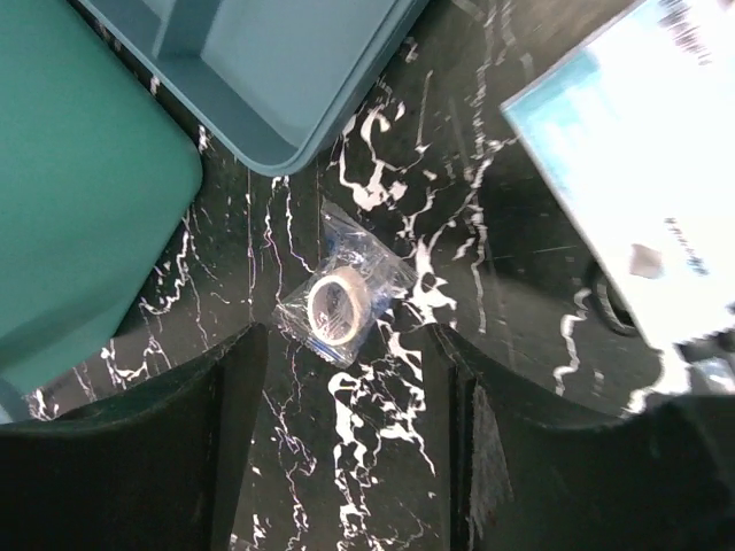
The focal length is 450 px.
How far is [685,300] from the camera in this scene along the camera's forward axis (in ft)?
0.475

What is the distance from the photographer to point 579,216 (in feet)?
0.489

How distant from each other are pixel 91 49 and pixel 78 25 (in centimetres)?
1.7

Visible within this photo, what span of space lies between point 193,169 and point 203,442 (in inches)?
6.39

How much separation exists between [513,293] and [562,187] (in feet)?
0.159

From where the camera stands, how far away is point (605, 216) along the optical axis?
0.477 feet

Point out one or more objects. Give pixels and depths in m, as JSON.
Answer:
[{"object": "white tape roll", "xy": [340, 301], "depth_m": 0.206}]

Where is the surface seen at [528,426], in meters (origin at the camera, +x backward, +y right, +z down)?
(-0.061, 0.022, 0.020)

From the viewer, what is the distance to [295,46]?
0.578ft

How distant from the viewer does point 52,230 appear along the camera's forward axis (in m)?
0.161

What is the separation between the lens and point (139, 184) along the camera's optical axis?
0.190m

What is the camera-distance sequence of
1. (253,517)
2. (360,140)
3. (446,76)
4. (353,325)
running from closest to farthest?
1. (446,76)
2. (360,140)
3. (353,325)
4. (253,517)

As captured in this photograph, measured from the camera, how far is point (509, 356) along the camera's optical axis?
0.632 ft

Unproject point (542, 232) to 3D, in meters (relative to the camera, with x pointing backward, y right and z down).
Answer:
(-0.166, 0.064, -0.017)

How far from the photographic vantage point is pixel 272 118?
0.194 metres

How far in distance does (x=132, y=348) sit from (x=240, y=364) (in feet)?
0.826

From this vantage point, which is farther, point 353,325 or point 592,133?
point 353,325

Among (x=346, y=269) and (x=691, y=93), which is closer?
(x=691, y=93)
